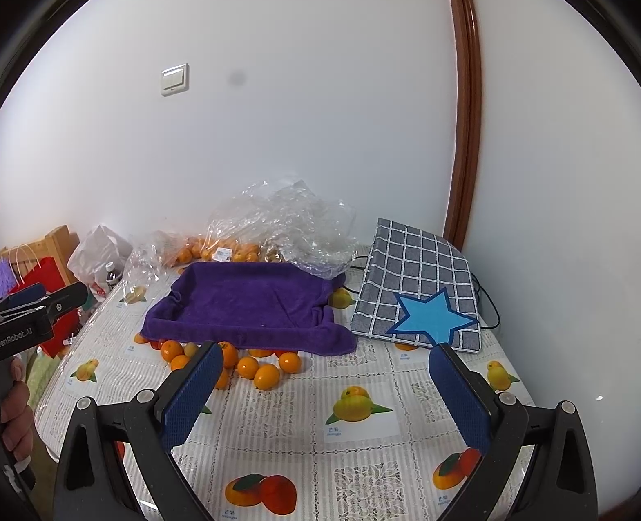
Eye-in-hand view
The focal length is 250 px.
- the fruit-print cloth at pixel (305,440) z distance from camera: 252 millimeters
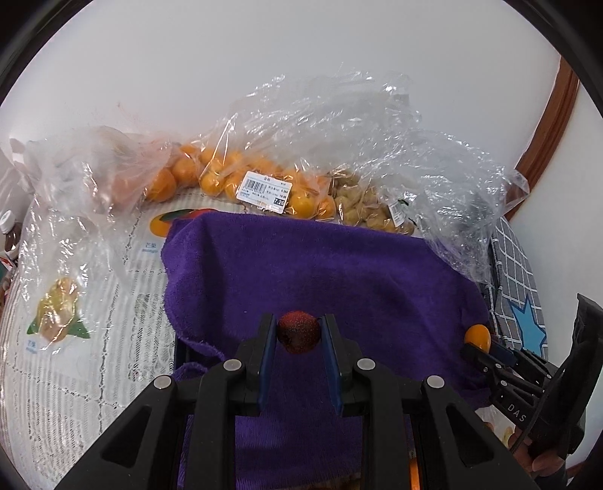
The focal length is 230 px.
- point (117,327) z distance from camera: 118 millimeters
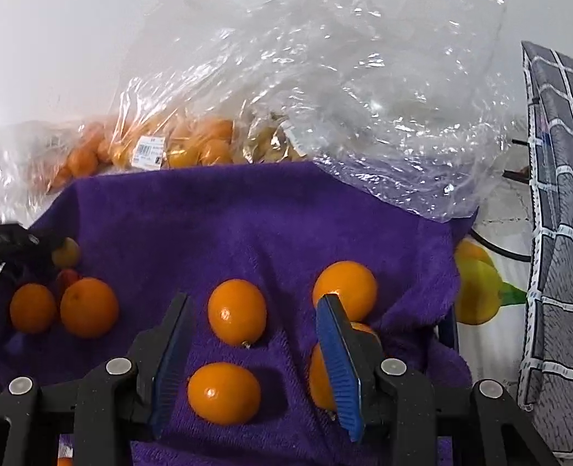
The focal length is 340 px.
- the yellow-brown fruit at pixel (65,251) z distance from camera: 226 millimeters
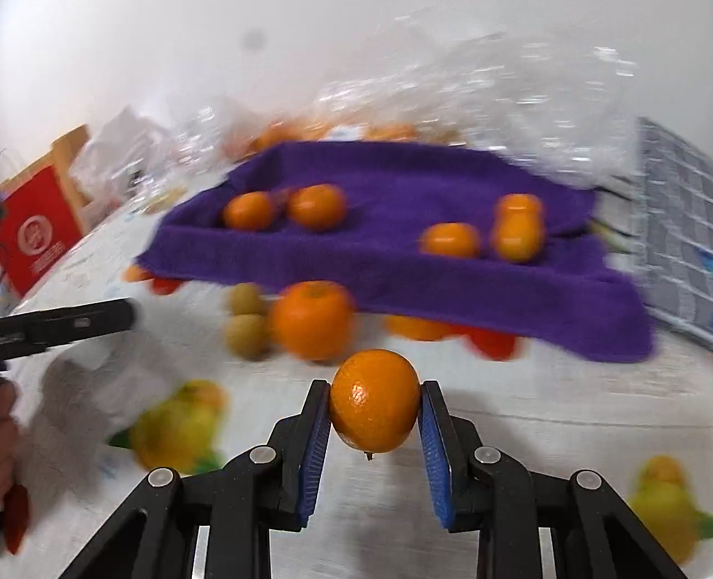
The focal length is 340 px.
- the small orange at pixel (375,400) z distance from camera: 102 millimeters
